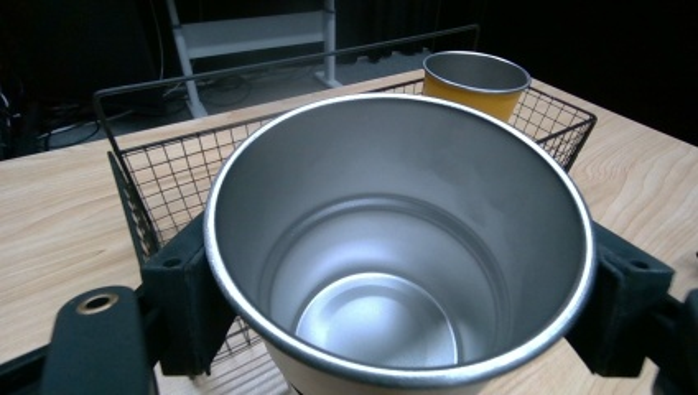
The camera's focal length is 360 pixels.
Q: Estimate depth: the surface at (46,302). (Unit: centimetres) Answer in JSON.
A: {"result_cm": 24.2}
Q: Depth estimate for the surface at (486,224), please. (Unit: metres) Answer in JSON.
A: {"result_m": 0.092}
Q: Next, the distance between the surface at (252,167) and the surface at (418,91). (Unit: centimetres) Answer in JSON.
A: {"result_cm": 49.4}
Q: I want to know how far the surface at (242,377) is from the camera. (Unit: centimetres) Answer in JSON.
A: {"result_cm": 21.1}
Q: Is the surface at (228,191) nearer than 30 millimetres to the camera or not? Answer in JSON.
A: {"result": false}
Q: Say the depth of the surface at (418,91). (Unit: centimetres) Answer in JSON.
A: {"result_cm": 53.1}
